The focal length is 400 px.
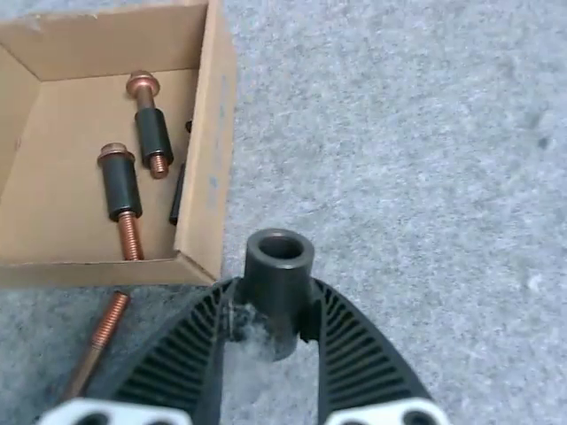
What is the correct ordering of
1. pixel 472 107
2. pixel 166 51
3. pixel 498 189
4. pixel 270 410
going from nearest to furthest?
pixel 270 410, pixel 498 189, pixel 472 107, pixel 166 51

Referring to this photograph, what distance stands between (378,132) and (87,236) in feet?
0.593

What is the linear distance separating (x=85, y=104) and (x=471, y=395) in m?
0.285

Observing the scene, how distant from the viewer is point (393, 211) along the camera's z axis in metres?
0.217

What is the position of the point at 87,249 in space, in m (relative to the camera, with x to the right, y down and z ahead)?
(-0.117, 0.021, 0.228)

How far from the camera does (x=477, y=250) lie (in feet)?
0.671

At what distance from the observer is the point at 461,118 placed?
0.774 feet

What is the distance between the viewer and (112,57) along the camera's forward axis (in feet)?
0.867

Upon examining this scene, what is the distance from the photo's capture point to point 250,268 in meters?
0.110

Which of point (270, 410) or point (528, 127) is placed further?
point (528, 127)

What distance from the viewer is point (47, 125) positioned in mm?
268

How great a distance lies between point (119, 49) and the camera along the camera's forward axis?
258 mm

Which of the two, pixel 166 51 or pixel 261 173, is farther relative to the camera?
pixel 166 51

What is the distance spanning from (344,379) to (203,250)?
0.381 feet

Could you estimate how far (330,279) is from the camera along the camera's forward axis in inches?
8.12

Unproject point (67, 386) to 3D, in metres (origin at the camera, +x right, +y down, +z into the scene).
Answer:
(-0.109, 0.084, 0.194)

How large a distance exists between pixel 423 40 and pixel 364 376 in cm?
24.0
